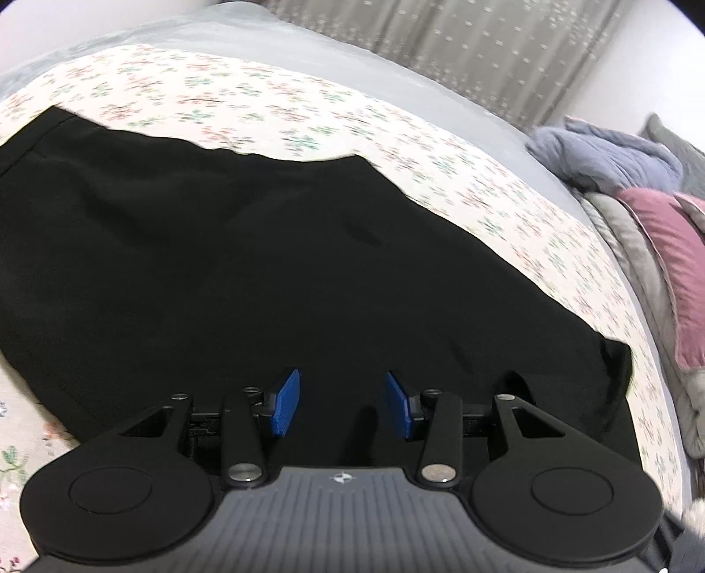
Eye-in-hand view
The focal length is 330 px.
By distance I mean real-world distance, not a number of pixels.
Going straight from pixel (258, 193) to pixel (372, 321) covers 12.8 centimetres.
In camera coordinates, pixel (145, 156) has a depth of 21.1 centimetres.
From the look of it, pixel (146, 195) is 19.0 centimetres from the camera.
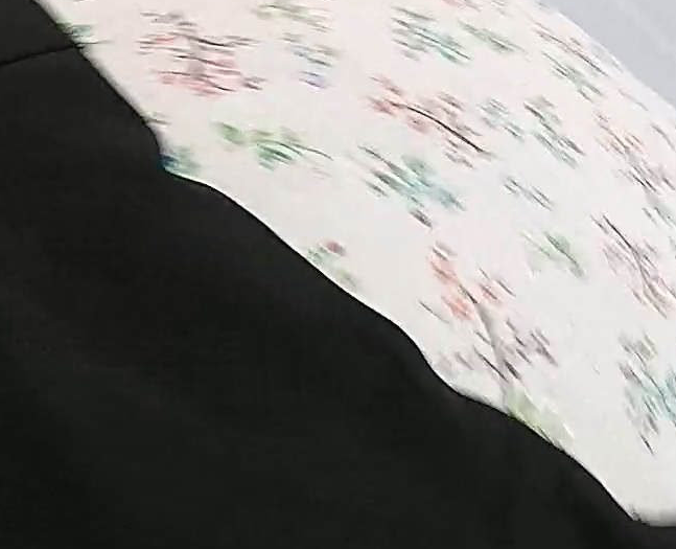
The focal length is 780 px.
Going straight from pixel (201, 461) to pixel (560, 261) covers 19.2 centimetres.
In camera coordinates, pixel (63, 536) has a depth of 14.7 centimetres.
From the look of it, pixel (73, 136) is 21.5 centimetres from the camera.
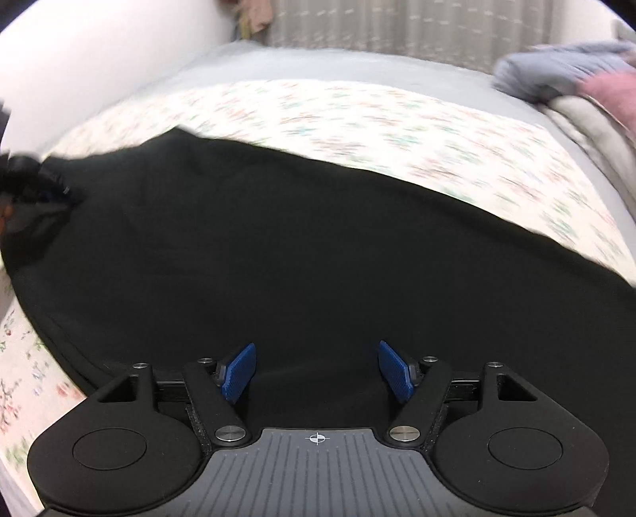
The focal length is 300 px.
Going straight from pixel (516, 469) to pixel (72, 286) covers 24.8 centimetres.
In camera coordinates, pixel (425, 321) has a depth of 14.1 centimetres.
From the look of it, pixel (309, 138) is 29.5 centimetres from the camera.
